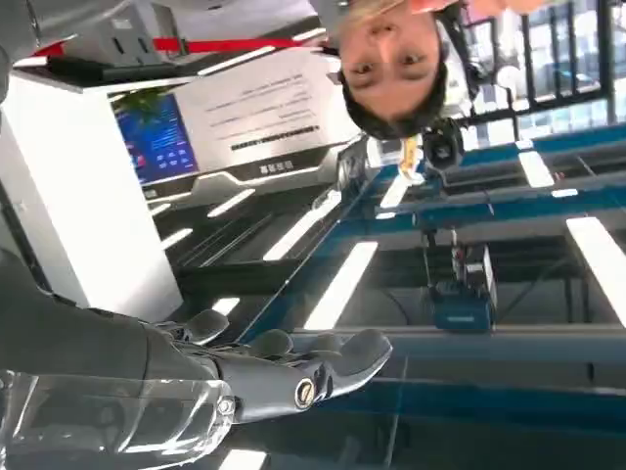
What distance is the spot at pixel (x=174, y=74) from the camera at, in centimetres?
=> approximately 129.1 centimetres
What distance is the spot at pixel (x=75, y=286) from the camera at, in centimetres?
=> approximately 296.8 centimetres
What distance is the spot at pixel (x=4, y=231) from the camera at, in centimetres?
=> approximately 298.9 centimetres
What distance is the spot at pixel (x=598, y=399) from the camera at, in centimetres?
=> approximately 185.4 centimetres
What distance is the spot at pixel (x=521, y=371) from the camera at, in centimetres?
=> approximately 212.7 centimetres
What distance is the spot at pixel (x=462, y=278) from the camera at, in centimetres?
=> approximately 206.7 centimetres
